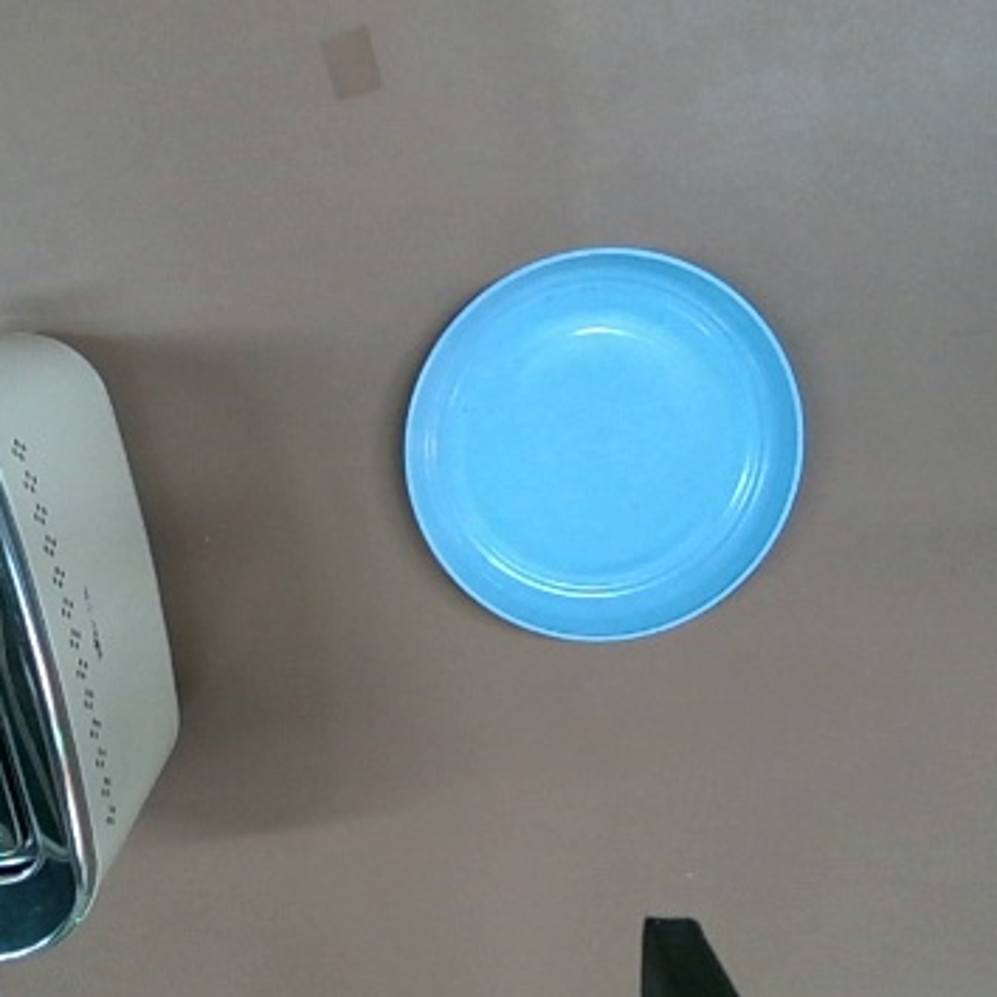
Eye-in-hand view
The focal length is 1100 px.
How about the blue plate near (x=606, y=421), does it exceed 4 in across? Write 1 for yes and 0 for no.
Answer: 1
